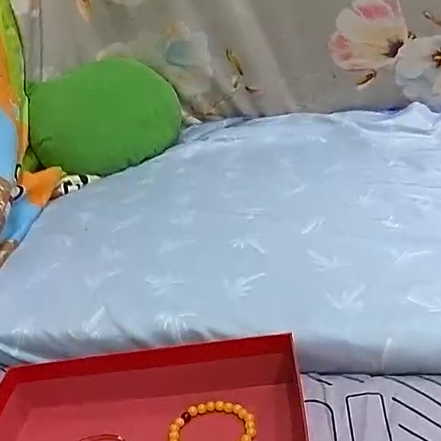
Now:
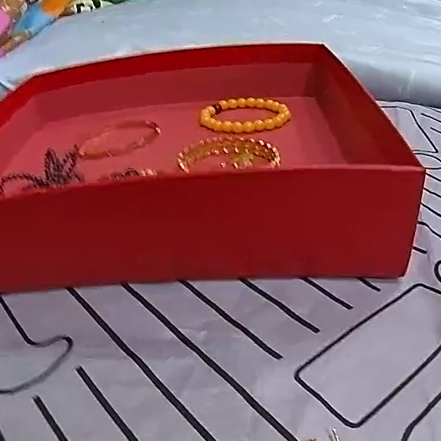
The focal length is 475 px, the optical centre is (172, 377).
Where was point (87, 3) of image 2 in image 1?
[74, 180]
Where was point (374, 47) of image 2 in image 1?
[354, 295]
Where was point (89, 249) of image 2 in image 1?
out of view
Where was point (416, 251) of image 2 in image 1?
out of view
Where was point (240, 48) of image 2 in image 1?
[207, 346]
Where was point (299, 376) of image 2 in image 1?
out of view
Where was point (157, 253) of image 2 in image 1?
out of view
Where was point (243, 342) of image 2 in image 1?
out of view
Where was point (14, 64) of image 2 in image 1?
out of view
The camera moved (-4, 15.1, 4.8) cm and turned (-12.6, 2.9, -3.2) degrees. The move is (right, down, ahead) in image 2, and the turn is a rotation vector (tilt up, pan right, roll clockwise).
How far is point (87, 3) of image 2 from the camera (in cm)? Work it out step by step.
Match in image 1: (74, 180)
Lens distortion: too large to triangulate
Estimated depth: about 69.7 cm
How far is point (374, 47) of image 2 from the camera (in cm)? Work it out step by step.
Match in image 1: (354, 295)
Lens distortion: too large to triangulate
Estimated depth: about 32.6 cm
